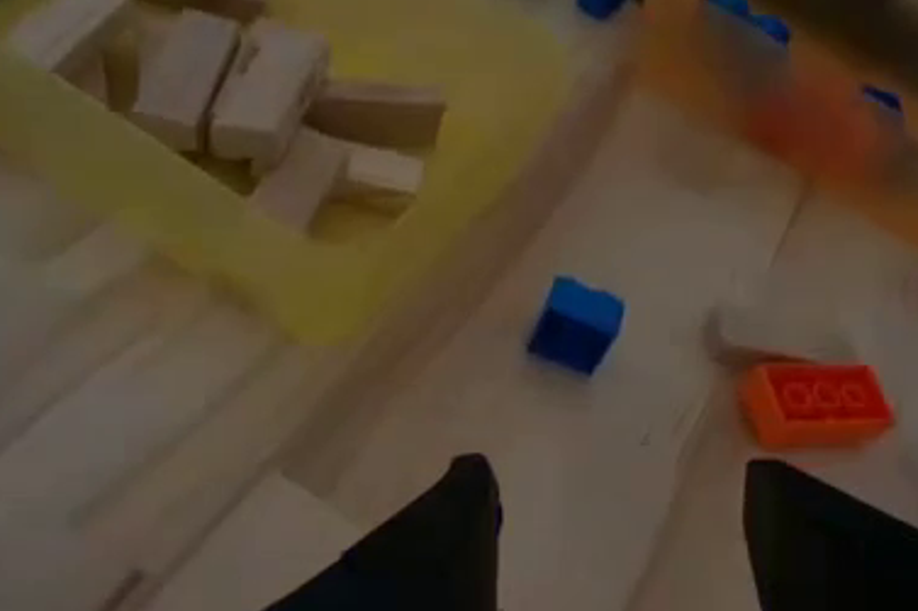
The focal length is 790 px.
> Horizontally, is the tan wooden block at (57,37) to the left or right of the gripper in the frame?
left
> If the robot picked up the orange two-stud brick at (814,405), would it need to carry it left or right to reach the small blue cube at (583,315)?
left
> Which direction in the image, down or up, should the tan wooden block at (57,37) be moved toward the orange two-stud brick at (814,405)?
down
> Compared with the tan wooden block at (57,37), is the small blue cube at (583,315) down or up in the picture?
down
